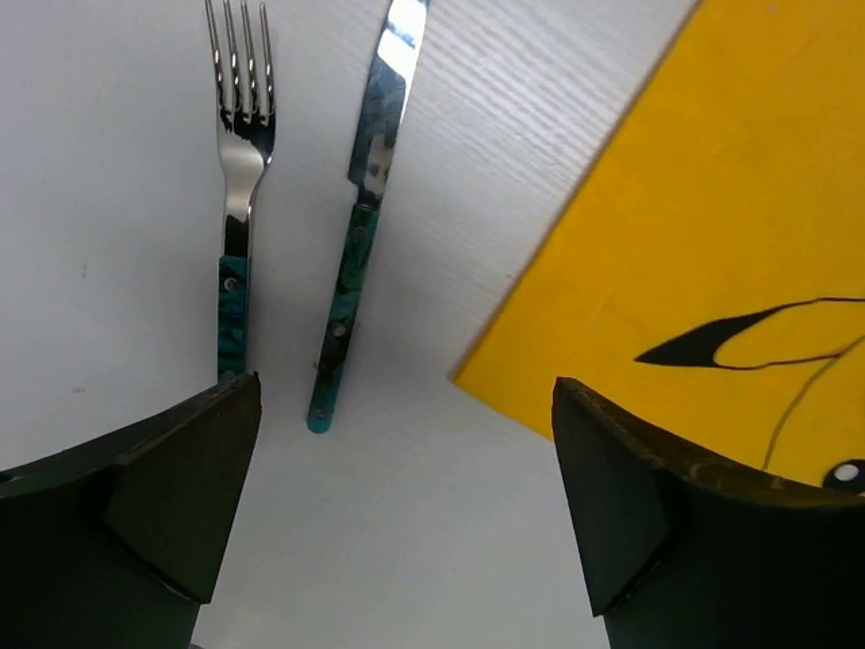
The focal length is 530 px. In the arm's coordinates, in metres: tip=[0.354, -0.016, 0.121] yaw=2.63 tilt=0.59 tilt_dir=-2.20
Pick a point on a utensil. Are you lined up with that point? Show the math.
Utensil: pixel (395, 60)
Going straight down, the gripper lands at: (395, 299)
Error right in the picture ≈ 0.002 m
Error up in the picture ≈ 0.101 m
Picture right, in the arm's axes = (cos(yaw), sin(yaw)) = (cos(2.63), sin(2.63)) = (-0.872, 0.490)
Picture up, in the arm's axes = (-sin(yaw), cos(yaw)) = (-0.490, -0.872)
Move = error right × picture right + error up × picture up = 0.002 × (-0.872, 0.490) + 0.101 × (-0.490, -0.872) = (-0.051, -0.087) m
Goal = tip + move = (0.354, -0.016) + (-0.051, -0.087) = (0.303, -0.103) m
Length of the move = √((-0.051)² + (-0.087)²) = 0.101 m
Lined up (within 0.02 m)? 0.101 ≥ 0.02, so no
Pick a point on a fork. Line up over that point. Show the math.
Fork: pixel (248, 114)
Going straight down, the gripper lands at: (395, 299)
Error right in the picture ≈ -0.059 m
Error up in the picture ≈ 0.080 m
Picture right, in the arm's axes = (cos(yaw), sin(yaw)) = (cos(2.63), sin(2.63)) = (-0.872, 0.490)
Picture up, in the arm's axes = (-sin(yaw), cos(yaw)) = (-0.490, -0.872)
Move = error right × picture right + error up × picture up = -0.059 × (-0.872, 0.490) + 0.080 × (-0.490, -0.872) = (0.012, -0.099) m
Goal = tip + move = (0.354, -0.016) + (0.012, -0.099) = (0.366, -0.115) m
Length of the move = √(0.012² + (-0.099)²) = 0.100 m
Already lined up (within 0.02 m)? 0.100 ≥ 0.02, so no
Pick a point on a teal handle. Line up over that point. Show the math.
Teal handle: pixel (365, 217)
Going straight down, the gripper lands at: (395, 299)
Error right in the picture ≈ -0.012 m
Error up in the picture ≈ 0.038 m
Picture right, in the arm's axes = (cos(yaw), sin(yaw)) = (cos(2.63), sin(2.63)) = (-0.872, 0.490)
Picture up, in the arm's axes = (-sin(yaw), cos(yaw)) = (-0.490, -0.872)
Move = error right × picture right + error up × picture up = -0.012 × (-0.872, 0.490) + 0.038 × (-0.490, -0.872) = (-0.008, -0.039) m
Goal = tip + move = (0.354, -0.016) + (-0.008, -0.039) = (0.346, -0.055) m
Length of the move = √((-0.008)² + (-0.039)²) = 0.040 m
Already lined up (within 0.02 m)? 0.040 ≥ 0.02, so no
